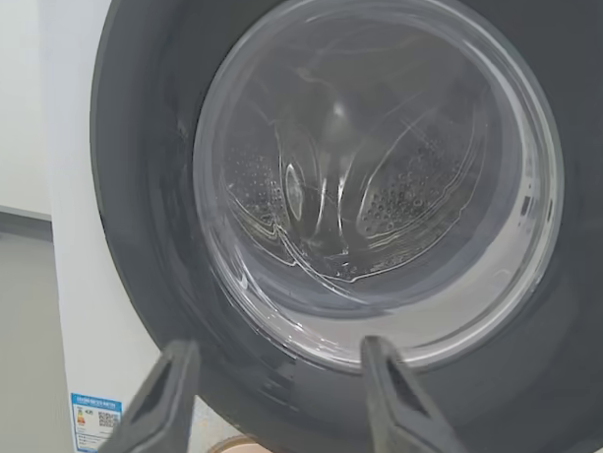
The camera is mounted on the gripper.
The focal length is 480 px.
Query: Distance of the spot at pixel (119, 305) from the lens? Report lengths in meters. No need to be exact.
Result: Roughly 0.49 m
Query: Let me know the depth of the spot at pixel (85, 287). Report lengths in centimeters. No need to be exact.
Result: Roughly 48 cm
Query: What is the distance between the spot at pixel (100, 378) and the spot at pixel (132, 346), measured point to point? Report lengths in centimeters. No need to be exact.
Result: Roughly 7 cm
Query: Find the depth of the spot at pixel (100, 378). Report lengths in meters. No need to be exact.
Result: Roughly 0.53 m
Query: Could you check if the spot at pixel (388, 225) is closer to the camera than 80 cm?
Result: Yes
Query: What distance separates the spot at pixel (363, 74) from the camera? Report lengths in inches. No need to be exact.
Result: Roughly 17 in
